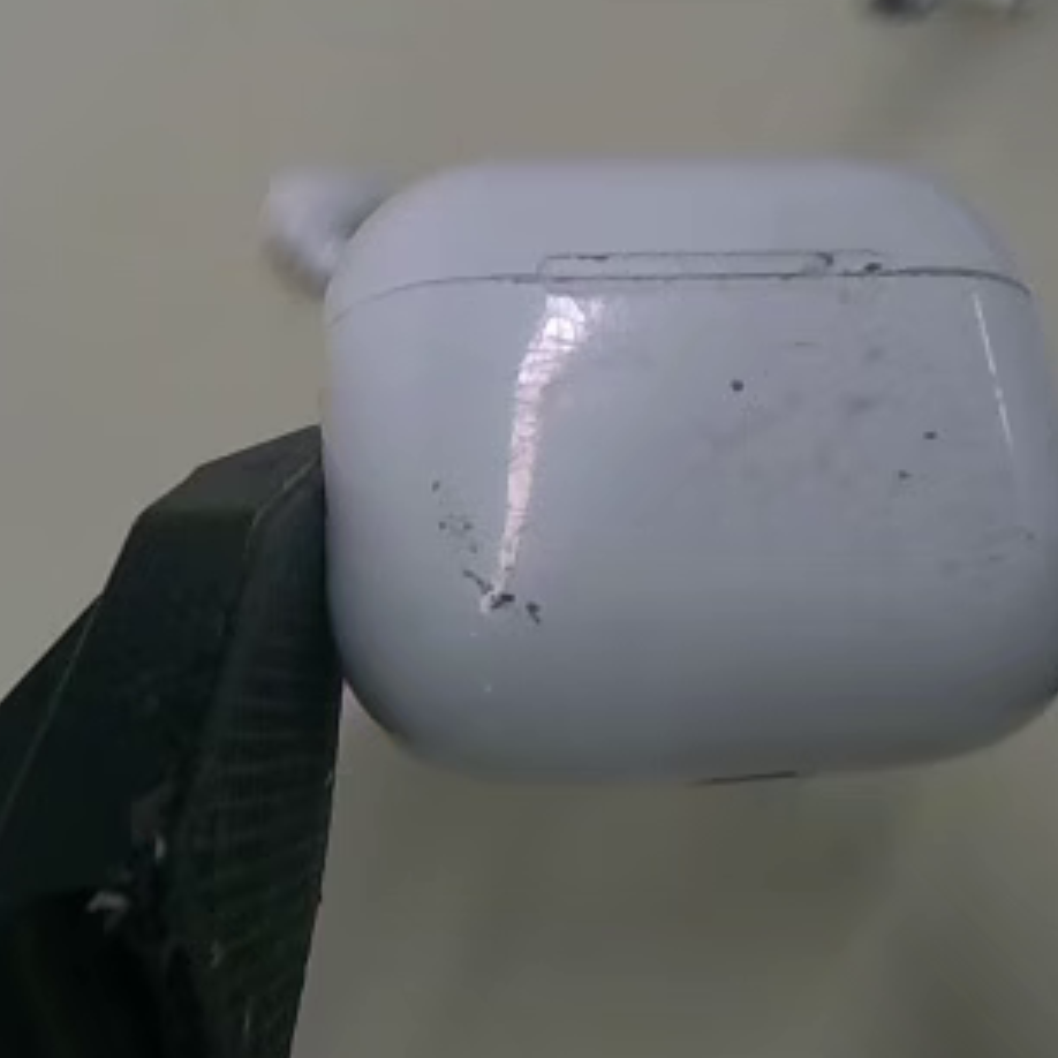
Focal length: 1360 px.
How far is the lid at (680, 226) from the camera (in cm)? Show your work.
Actual span ≈ 4.5 cm
Opposite edges: (351, 243), (973, 212)
Apparent span = √((973 - 351)² + (243 - 212)²) = 623 px
Distance from the camera = focal length × actual span / apparent span = 1360 × 4.5 / 623 = 9.8 cm
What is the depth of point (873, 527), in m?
0.083
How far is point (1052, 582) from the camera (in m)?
0.084
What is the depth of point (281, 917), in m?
0.075
